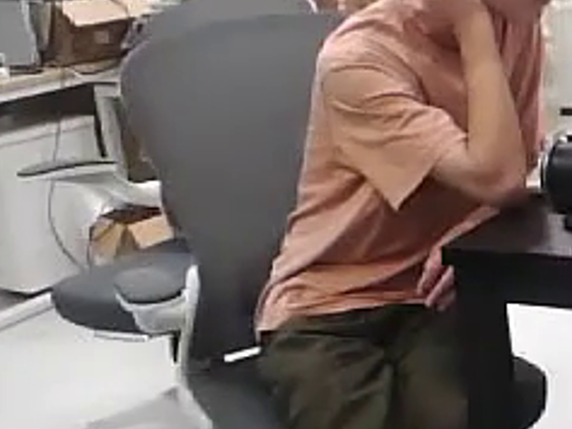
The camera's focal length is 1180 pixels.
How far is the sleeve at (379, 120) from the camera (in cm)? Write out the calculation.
Actual size ≈ 15.5 cm
Endpoints: (341, 160), (417, 82)
Apparent size = sqrt((417 - 341)^2 + (160 - 82)^2) = 109 px
Depth = focal length * actual size / apparent size = 1180 * 15.5 / 109 = 167.8 cm
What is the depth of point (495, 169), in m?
1.513
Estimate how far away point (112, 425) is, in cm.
277.7
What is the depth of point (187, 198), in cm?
186.7
